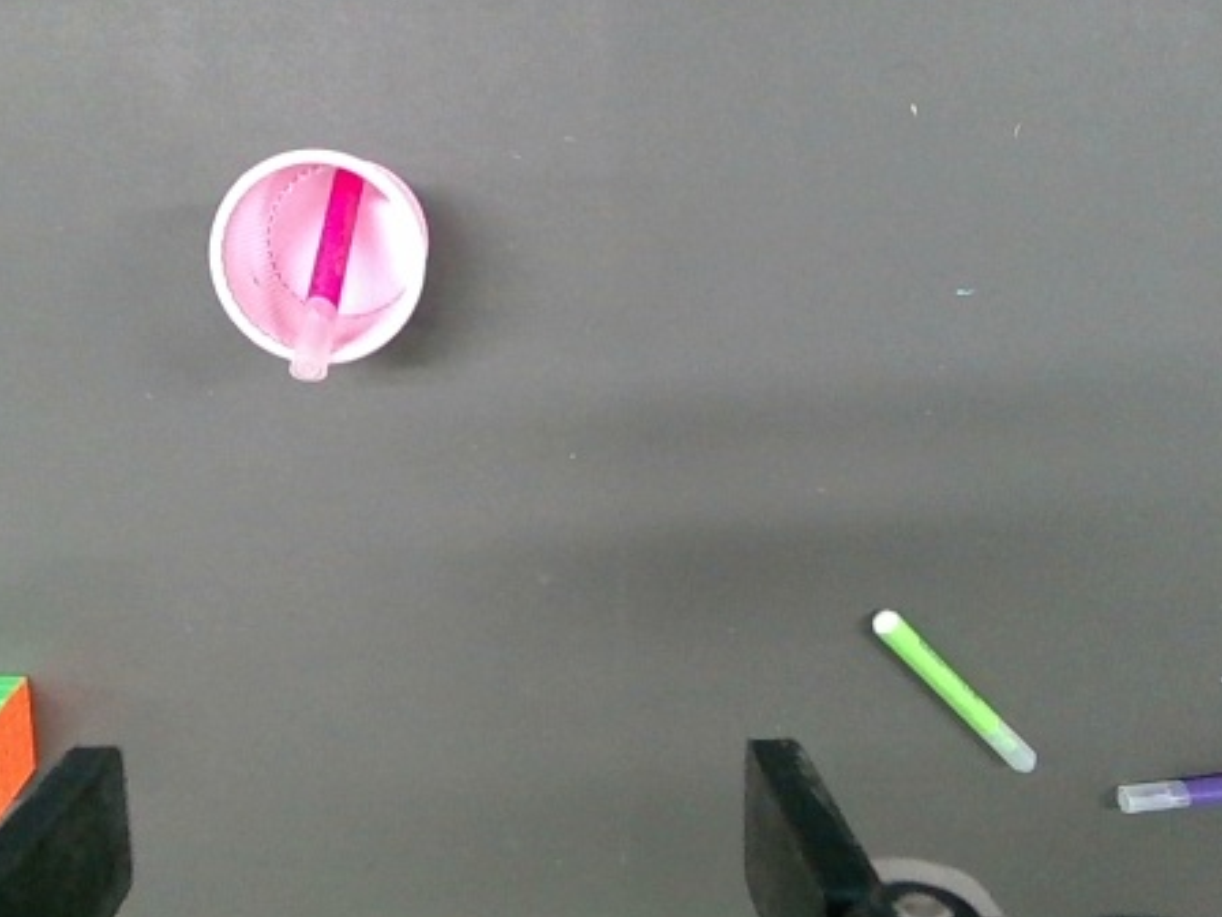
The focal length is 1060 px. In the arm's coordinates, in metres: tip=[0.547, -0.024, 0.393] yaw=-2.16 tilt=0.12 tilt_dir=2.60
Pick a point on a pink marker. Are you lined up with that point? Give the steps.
Pink marker: at (315, 345)
Where the gripper would land: (483, 375)
Error right in the picture ≈ -0.069 m
Error up in the picture ≈ 0.032 m
Picture right, in the arm's axes = (cos(yaw), sin(yaw)) = (cos(-2.16), sin(-2.16)) = (-0.556, -0.831)
Picture up, in the arm's axes = (-sin(yaw), cos(yaw)) = (0.831, -0.556)
Move = error right * picture right + error up * picture up = -0.069 * (-0.556, -0.831) + 0.032 * (0.831, -0.556) = (0.065, 0.040) m
Goal = tip + move = (0.547, -0.024) + (0.065, 0.040) = (0.612, 0.016) m
Distance to move = sqrt(0.065^2 + 0.040^2) = 0.076 m
Lined up (within 0.02 m)? 0.076 >= 0.02, so no
